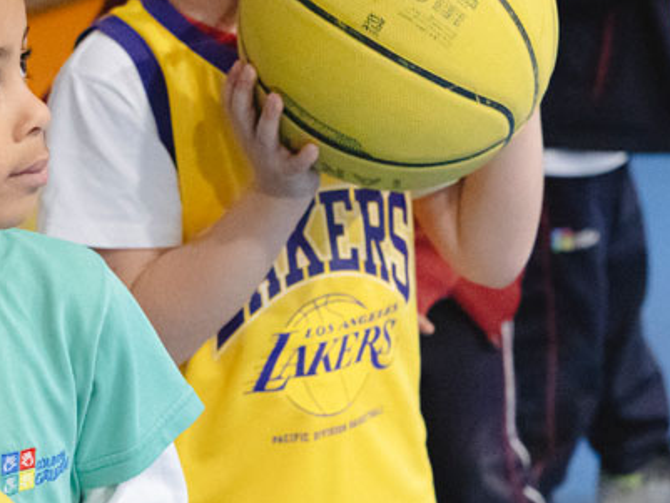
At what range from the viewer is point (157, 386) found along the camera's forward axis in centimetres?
166

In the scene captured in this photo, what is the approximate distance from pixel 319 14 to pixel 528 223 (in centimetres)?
41

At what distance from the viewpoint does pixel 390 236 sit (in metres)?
2.06

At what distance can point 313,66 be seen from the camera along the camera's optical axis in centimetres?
181

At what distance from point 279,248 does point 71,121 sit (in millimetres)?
265

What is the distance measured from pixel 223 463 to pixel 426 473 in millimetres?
267

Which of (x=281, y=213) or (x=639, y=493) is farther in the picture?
(x=639, y=493)

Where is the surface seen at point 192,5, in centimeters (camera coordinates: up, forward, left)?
(27, 202, 16)

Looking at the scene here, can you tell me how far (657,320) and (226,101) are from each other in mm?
2701

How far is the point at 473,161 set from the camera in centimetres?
189

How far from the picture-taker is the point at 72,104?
1927mm

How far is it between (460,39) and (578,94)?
4.40 feet

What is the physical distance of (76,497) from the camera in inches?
66.6

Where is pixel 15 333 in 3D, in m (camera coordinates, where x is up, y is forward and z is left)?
(-0.07, 1.59, 0.28)

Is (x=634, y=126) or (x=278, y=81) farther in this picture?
(x=634, y=126)

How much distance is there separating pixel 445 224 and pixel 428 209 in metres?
0.03

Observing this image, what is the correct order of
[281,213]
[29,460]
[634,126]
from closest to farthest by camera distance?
[29,460] → [281,213] → [634,126]

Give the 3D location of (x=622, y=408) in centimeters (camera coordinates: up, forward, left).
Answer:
(-29, 346, -53)

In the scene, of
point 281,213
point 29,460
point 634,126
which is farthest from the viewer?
point 634,126

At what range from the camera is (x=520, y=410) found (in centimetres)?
323

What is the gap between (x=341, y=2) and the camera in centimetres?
180

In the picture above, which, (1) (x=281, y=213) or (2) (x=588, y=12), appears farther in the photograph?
(2) (x=588, y=12)

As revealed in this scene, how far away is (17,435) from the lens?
5.13 ft
